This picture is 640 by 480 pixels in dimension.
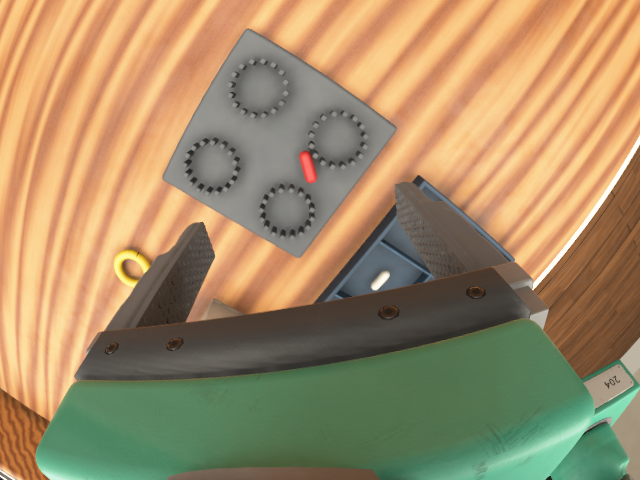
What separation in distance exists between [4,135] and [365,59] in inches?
18.24

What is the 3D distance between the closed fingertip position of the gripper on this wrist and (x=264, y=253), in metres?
0.197

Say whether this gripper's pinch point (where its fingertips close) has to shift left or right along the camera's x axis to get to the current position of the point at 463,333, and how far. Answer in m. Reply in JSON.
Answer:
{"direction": "right", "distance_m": 0.039}

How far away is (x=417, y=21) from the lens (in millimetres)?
265

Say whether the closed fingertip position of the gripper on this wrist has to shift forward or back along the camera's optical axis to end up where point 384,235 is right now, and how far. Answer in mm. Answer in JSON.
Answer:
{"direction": "forward", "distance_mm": 161}

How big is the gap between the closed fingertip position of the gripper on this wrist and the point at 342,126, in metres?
0.159

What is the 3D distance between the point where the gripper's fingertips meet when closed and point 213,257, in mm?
56

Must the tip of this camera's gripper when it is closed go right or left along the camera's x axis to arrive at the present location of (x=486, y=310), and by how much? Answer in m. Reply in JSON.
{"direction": "right", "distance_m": 0.046}

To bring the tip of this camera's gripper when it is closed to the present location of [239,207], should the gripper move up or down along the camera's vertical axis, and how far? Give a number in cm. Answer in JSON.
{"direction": "up", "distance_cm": 2.4}

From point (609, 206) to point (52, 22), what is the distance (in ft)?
6.712

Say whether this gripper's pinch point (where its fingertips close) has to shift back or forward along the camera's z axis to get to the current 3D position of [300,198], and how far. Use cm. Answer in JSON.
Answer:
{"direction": "forward", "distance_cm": 15.2}

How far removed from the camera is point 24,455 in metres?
0.465

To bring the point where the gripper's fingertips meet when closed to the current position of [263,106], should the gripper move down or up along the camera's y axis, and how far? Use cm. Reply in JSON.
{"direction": "up", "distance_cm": 11.7}

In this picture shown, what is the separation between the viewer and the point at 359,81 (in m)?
0.293

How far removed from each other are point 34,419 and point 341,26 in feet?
3.650

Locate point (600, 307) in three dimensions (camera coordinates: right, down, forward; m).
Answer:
(1.813, 0.436, 1.539)

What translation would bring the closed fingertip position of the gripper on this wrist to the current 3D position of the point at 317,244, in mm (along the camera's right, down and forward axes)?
(8, 16, 186)

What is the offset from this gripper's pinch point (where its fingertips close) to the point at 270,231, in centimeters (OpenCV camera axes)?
(-4.3, 0.2, 16.7)

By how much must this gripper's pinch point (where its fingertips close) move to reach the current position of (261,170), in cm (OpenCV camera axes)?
(-4.8, -5.9, 13.6)

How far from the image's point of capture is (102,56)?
0.840ft
